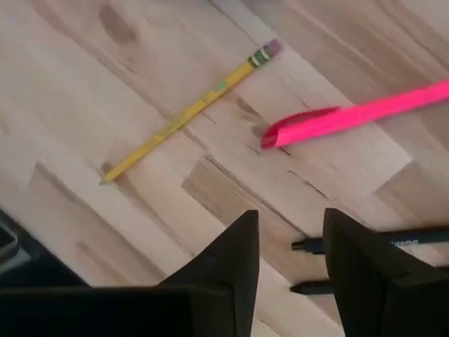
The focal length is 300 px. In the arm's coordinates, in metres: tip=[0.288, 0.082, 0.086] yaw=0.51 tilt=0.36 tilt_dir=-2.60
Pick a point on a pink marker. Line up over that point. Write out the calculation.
Pink marker: pixel (310, 124)
Spot straight below the gripper: (331, 147)
Gap right in the image ≈ -0.012 m
Gap up in the image ≈ 0.015 m
Image right, in the arm's axes = (cos(yaw), sin(yaw)) = (cos(0.51), sin(0.51)) = (0.873, 0.488)
Image up, in the arm's axes = (-sin(yaw), cos(yaw)) = (-0.488, 0.873)
Move = gap right · image right + gap up · image up = -0.012 · (0.873, 0.488) + 0.015 · (-0.488, 0.873) = (-0.018, 0.007) m
New position = tip + move = (0.288, 0.082) + (-0.018, 0.007) = (0.270, 0.089) m
Distance to move = √((-0.018)² + 0.007²) = 0.019 m
Lined up to begin with (within 0.02 m)? 0.019 < 0.02, so yes
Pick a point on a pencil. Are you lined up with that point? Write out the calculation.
Pencil: pixel (265, 54)
Spot straight below the gripper: (331, 147)
Gap right in the image ≈ -0.043 m
Gap up in the image ≈ 0.055 m
Image right, in the arm's axes = (cos(yaw), sin(yaw)) = (cos(0.51), sin(0.51)) = (0.873, 0.488)
Image up, in the arm's axes = (-sin(yaw), cos(yaw)) = (-0.488, 0.873)
Move = gap right · image right + gap up · image up = -0.043 · (0.873, 0.488) + 0.055 · (-0.488, 0.873) = (-0.064, 0.027) m
New position = tip + move = (0.288, 0.082) + (-0.064, 0.027) = (0.224, 0.109) m
Distance to move = √((-0.064)² + 0.027²) = 0.069 m
Lined up (within 0.02 m)? 0.069 ≥ 0.02, so no
